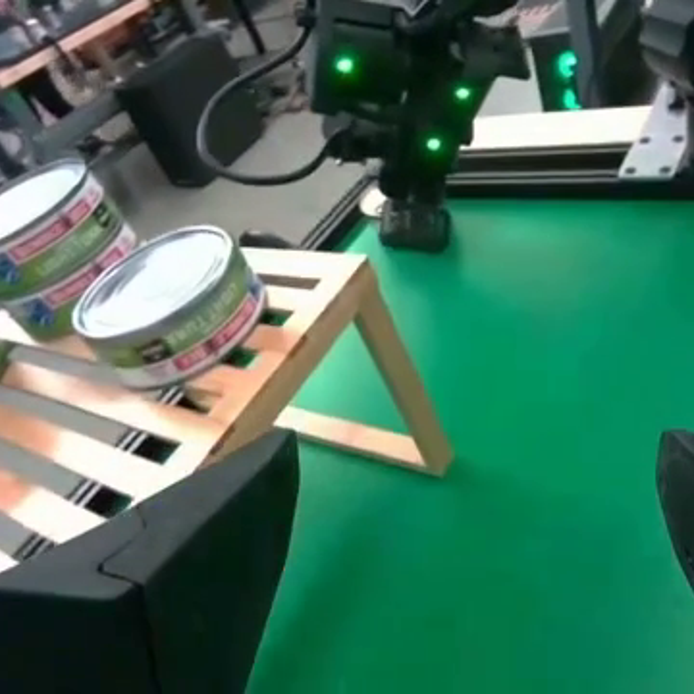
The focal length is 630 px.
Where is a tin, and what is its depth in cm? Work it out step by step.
Pixel: (168, 309)
Edge pixels: (101, 359), (243, 260)
Size in pixels = sqrt((243 - 101)**2 + (359 - 260)**2) = 173 px
Physical size ~ 7.7 cm
Distance = focal length * physical size / size in pixels = 630 * 7.7 / 173 = 28.0 cm
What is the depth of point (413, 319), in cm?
54.5
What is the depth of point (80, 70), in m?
3.362
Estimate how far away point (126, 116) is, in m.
3.514
